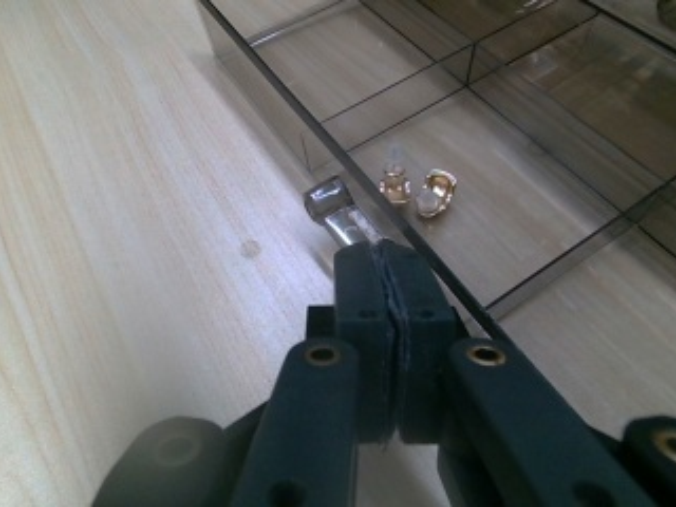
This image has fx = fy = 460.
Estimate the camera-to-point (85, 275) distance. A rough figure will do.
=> about 13 centimeters
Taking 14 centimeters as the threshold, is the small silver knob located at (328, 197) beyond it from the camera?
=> no
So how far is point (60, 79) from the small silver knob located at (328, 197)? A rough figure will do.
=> about 14 centimeters
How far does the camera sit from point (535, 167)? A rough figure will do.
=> about 14 centimeters
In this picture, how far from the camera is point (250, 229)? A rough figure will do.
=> about 14 centimeters
